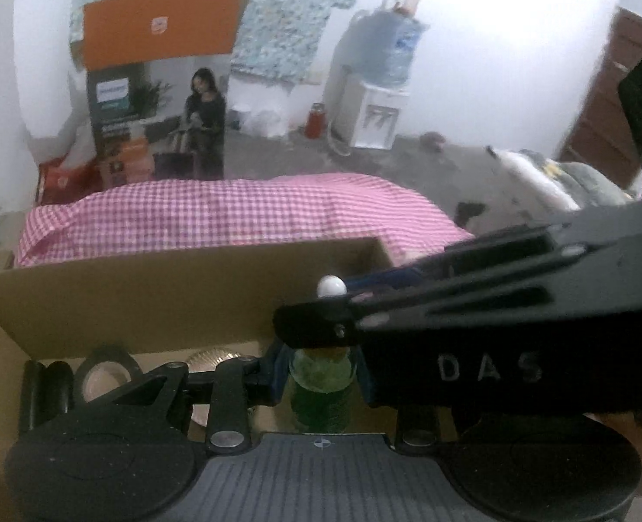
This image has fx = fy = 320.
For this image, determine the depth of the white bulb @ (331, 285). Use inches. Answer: about 5.0 in
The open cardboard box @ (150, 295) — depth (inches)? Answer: about 7.6 in
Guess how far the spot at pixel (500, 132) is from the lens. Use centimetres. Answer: about 191.4 cm
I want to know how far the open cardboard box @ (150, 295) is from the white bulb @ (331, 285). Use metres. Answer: about 0.135 m
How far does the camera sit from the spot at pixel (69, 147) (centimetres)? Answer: about 95.7 cm
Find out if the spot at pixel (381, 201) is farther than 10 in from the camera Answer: yep
